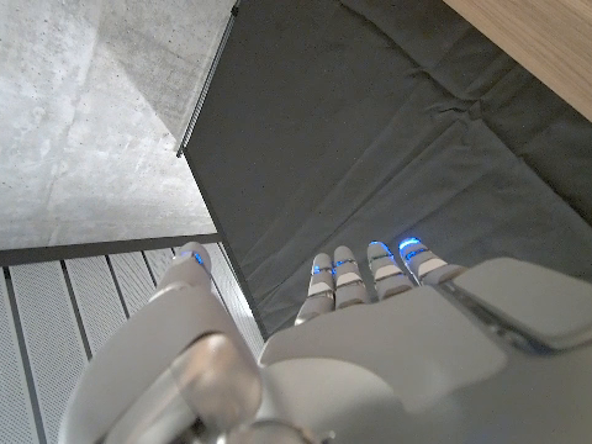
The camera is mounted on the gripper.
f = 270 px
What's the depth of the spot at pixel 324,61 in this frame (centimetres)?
Its depth is about 74.0 centimetres.
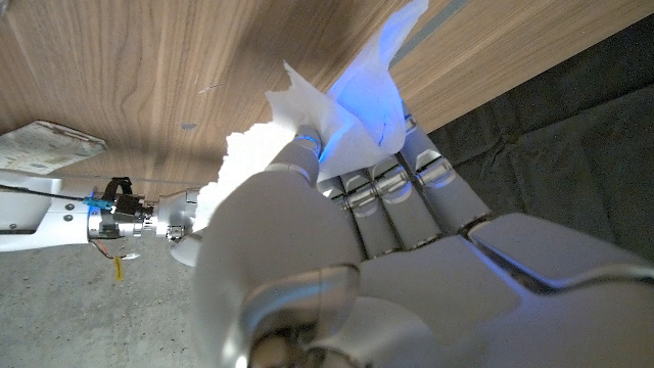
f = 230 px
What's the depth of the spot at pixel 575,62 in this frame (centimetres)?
Its depth is about 42.2 centimetres.
